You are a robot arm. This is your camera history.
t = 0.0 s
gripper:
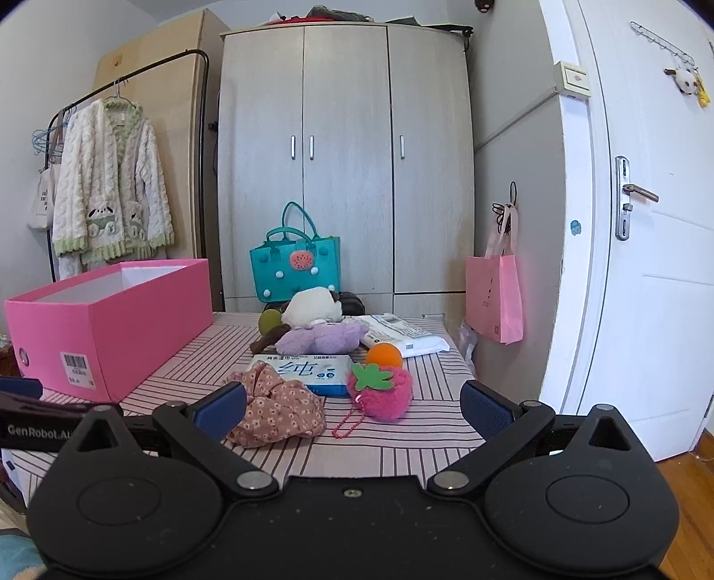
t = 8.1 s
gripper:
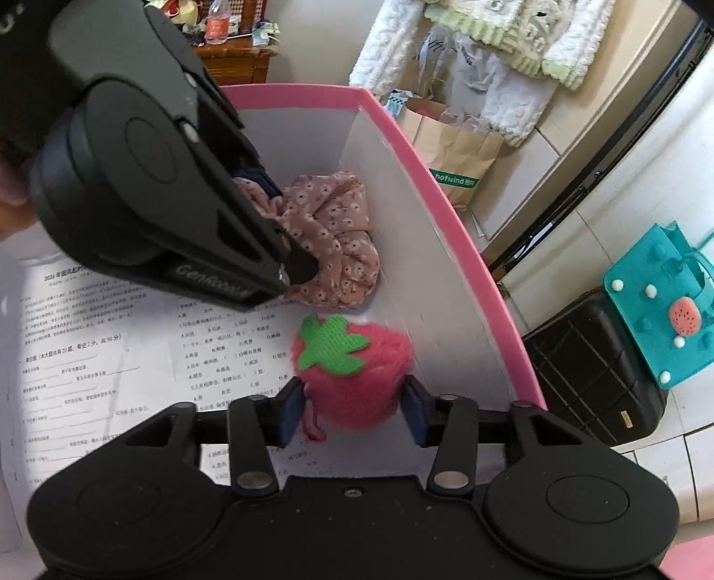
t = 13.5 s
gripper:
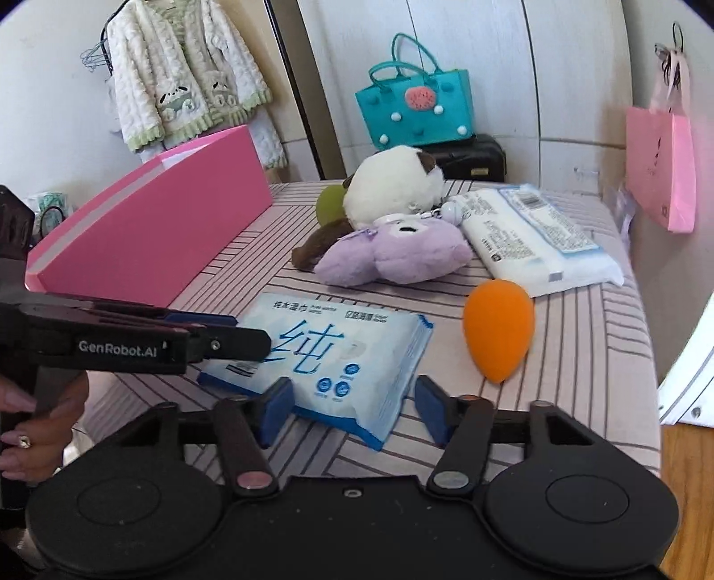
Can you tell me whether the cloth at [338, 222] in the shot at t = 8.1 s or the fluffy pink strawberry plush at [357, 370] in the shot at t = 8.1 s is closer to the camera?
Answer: The fluffy pink strawberry plush
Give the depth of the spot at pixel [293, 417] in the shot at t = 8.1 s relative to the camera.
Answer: About 4.3 in
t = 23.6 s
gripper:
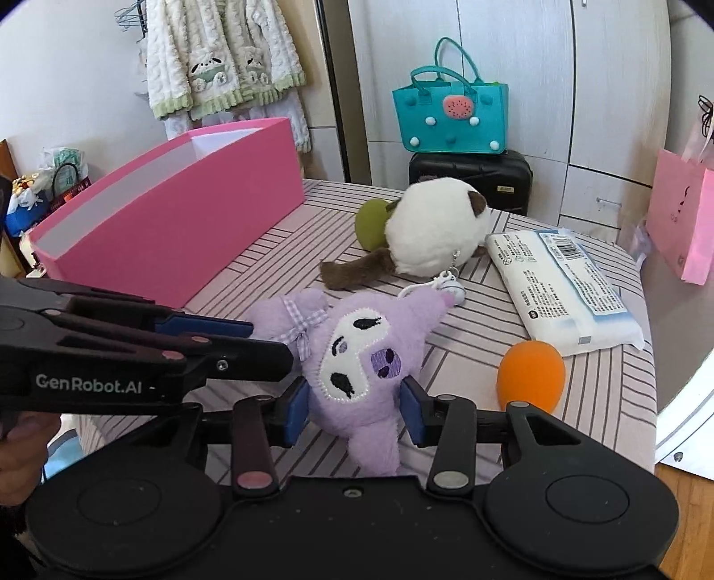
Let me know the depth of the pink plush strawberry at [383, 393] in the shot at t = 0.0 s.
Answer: About 10.8 in
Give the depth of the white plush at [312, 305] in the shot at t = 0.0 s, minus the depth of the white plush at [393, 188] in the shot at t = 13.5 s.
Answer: 8.1 in
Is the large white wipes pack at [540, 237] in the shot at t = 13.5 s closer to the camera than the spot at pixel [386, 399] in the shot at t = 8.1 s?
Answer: No
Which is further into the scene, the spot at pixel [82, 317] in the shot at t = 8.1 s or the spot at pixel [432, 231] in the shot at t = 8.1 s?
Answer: The spot at pixel [82, 317] in the shot at t = 8.1 s
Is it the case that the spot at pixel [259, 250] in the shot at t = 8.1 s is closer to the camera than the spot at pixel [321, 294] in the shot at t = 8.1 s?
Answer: Yes
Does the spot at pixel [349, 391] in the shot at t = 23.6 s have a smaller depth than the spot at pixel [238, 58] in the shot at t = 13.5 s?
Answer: Yes
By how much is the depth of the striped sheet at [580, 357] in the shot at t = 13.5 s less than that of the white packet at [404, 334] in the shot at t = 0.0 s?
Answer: 11.1 in
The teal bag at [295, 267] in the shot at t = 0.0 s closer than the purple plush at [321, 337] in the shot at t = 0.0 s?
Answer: No
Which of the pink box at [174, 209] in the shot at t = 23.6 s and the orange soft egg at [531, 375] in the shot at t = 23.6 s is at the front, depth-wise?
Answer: The orange soft egg
